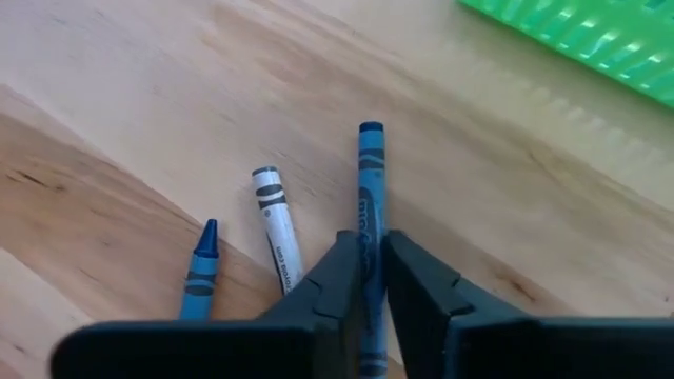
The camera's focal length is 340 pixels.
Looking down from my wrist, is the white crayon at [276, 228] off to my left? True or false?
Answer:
true
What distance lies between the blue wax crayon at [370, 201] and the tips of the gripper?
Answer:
0.8 inches
